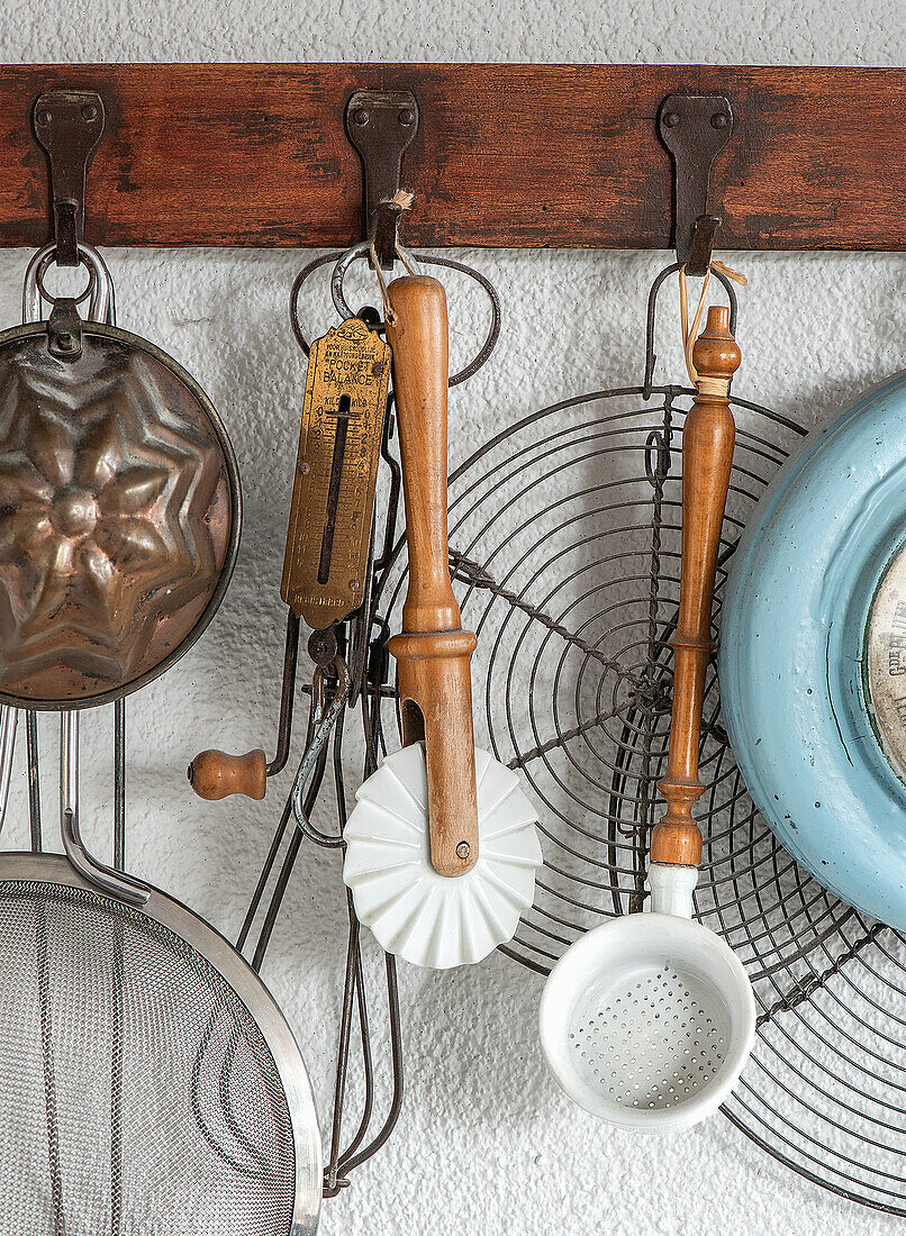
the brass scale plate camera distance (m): 0.516
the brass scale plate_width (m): 0.026
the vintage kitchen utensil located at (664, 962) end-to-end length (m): 0.272
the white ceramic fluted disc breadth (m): 0.074
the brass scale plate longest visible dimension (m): 0.103
